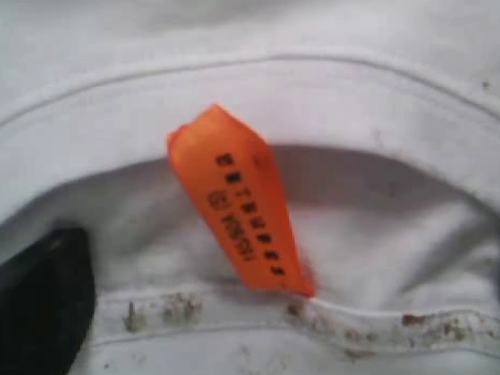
> Which way and how far, horizontally and vertically, to line the fingers up with the ribbed collar? Tell me briefly.
You'd go 1 mm right and 39 mm up.
> What planar move lines the claw up with the small orange neck tag, no forward motion? Tell me briefly.
The offset is 12 mm left and 18 mm up.
